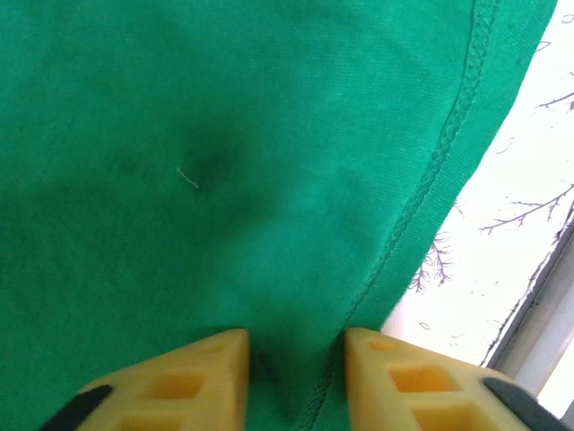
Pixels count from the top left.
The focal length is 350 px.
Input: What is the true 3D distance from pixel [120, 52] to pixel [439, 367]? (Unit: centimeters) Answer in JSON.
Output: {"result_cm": 10.0}
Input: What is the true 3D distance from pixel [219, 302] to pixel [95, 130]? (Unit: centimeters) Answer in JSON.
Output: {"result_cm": 5.3}
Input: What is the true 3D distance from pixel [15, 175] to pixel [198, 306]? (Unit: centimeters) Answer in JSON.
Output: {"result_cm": 5.7}
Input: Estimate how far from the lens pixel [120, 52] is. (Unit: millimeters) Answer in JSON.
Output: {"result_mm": 84}
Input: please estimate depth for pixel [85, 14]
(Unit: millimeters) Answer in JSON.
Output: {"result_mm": 82}
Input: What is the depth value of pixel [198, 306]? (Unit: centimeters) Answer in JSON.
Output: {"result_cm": 9.2}
